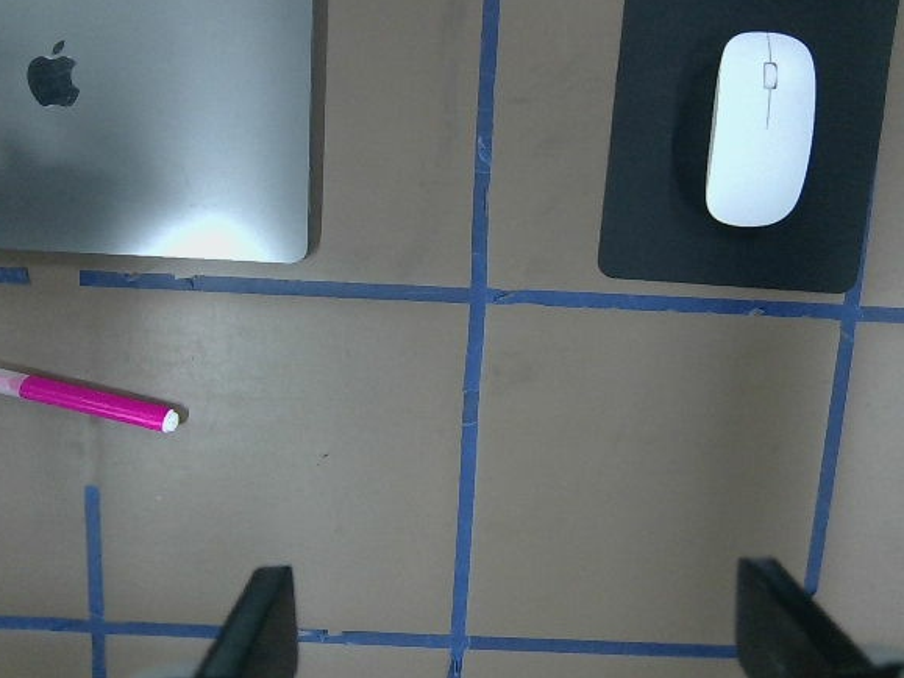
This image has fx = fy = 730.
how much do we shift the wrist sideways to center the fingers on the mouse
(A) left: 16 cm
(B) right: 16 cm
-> B
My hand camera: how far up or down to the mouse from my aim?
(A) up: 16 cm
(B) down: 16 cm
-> A
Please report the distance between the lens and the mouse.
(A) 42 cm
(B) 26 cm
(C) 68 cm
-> A
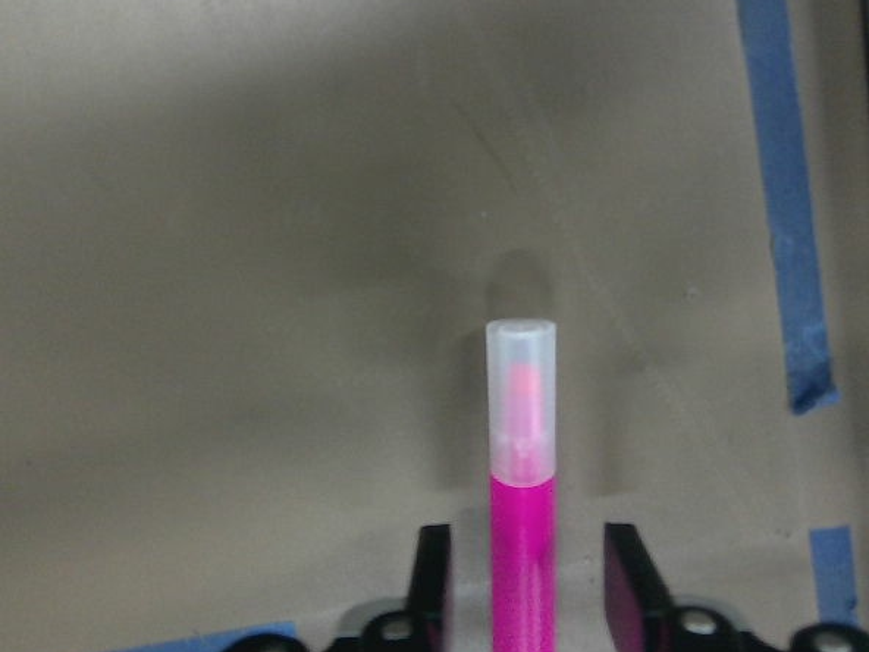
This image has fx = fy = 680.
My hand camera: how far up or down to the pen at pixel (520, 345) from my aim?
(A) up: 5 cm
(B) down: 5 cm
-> A
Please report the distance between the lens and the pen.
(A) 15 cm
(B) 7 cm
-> A
